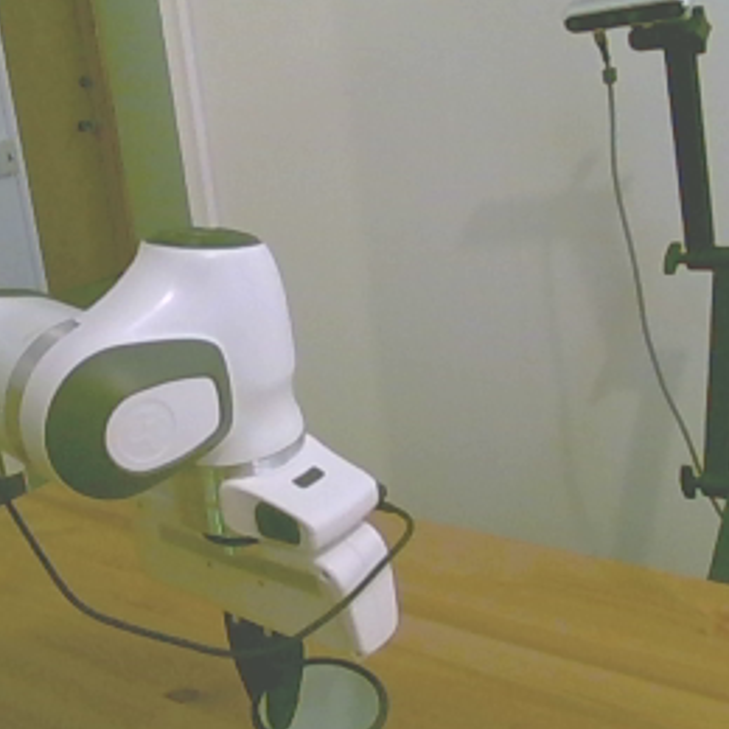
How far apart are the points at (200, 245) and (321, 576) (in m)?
0.206
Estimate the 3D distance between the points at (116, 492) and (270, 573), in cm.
13.9
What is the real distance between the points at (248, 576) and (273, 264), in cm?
20.1
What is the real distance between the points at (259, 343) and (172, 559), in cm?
19.6
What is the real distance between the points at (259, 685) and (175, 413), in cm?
25.0
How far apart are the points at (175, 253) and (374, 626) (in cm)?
24.6
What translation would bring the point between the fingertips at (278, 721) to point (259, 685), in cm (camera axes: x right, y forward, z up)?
-1.3, -1.9, 3.1
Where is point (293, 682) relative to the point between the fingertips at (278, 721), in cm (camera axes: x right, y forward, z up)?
0.9, -1.9, 3.3
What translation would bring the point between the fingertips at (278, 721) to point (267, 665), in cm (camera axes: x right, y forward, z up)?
-0.7, -3.2, 4.8
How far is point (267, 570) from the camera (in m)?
0.680
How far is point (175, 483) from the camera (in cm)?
67.0
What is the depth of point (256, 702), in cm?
74.5
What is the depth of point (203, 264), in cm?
60.4
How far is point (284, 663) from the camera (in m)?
0.720
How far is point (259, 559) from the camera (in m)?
0.684
